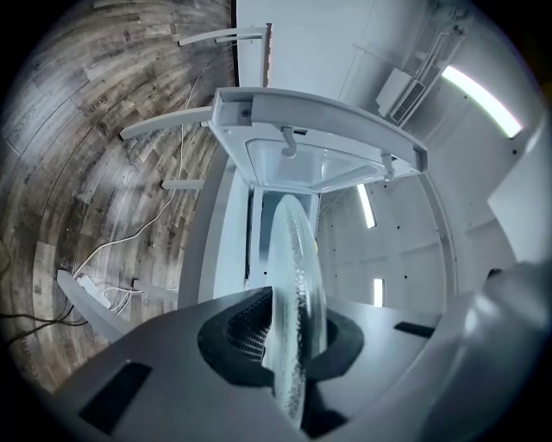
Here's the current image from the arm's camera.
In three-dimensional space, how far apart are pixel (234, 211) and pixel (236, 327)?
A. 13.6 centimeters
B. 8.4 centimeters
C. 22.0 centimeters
C. 22.0 centimeters
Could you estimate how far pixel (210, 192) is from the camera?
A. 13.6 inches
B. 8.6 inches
B. 8.6 inches
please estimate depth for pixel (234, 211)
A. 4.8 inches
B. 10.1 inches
B. 10.1 inches
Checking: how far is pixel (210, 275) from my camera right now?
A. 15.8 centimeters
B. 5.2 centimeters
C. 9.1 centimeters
A. 15.8 centimeters
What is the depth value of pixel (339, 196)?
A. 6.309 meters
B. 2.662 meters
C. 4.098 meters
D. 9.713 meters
C. 4.098 meters
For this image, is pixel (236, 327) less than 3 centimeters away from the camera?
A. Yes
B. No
B. No
